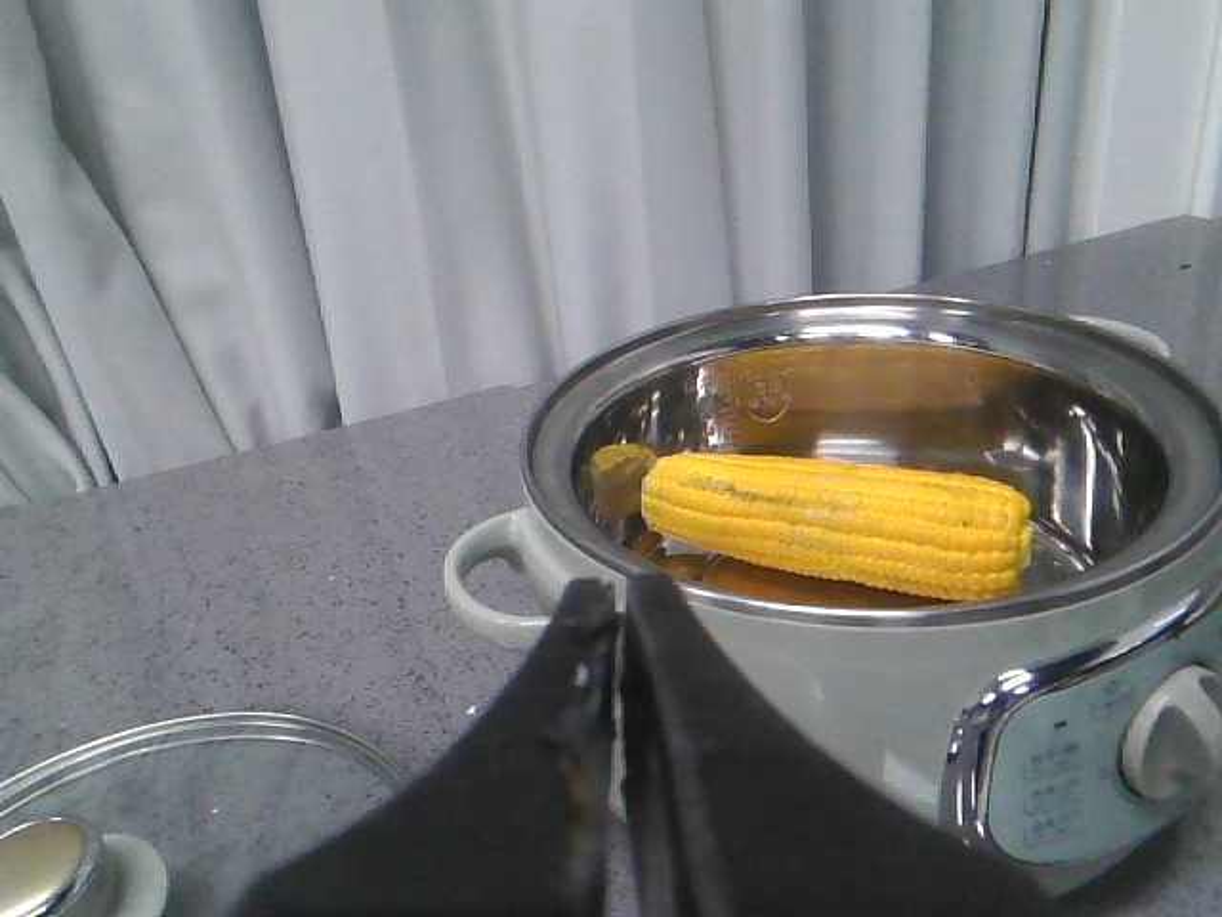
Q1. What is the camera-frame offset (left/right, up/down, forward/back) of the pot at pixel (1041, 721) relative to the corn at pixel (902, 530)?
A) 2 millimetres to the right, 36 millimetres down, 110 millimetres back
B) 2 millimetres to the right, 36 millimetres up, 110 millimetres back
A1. A

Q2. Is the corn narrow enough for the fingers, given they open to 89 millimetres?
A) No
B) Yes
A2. B

